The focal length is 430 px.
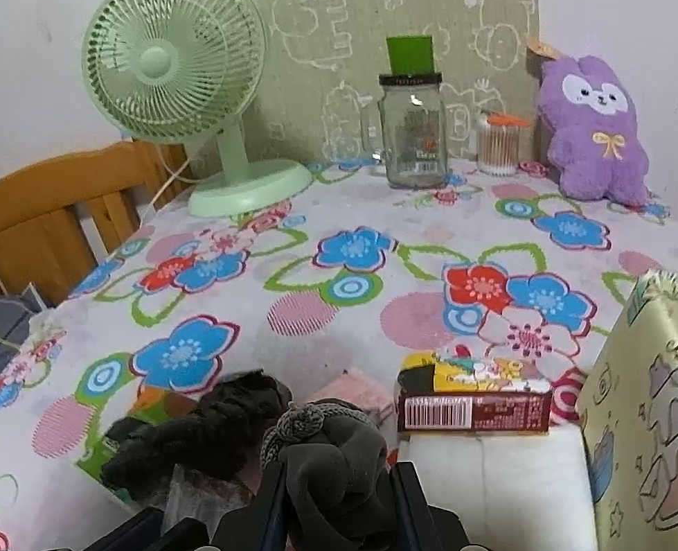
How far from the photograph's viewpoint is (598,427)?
0.15 meters

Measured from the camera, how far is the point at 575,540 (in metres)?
0.12

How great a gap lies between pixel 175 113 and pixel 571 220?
427 mm

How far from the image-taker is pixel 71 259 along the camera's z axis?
2.628ft

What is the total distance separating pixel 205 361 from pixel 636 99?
2.165ft

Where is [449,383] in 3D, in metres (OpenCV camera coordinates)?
(0.051, 0.048, 0.187)

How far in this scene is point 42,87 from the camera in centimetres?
62.1

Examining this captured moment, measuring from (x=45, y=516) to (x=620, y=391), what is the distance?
0.31m

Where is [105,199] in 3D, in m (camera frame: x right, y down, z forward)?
(-0.429, -0.162, 0.708)

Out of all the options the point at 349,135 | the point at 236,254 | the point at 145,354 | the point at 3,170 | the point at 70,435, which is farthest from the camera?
the point at 3,170

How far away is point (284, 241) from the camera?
0.42 meters

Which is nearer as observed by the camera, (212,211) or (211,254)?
(211,254)

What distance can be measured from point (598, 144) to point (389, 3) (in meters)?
0.33

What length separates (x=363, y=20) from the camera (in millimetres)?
526

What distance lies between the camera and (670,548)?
0.07 m

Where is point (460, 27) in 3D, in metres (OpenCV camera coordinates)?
(0.163, -0.354, 0.505)

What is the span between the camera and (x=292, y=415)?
0.12 meters

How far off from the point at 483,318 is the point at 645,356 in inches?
6.33

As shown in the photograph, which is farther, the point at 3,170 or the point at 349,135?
the point at 3,170

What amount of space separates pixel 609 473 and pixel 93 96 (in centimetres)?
57.1

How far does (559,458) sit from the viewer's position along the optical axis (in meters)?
0.16

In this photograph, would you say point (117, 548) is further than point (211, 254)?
No

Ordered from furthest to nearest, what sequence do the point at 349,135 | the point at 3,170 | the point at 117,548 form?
the point at 3,170
the point at 349,135
the point at 117,548
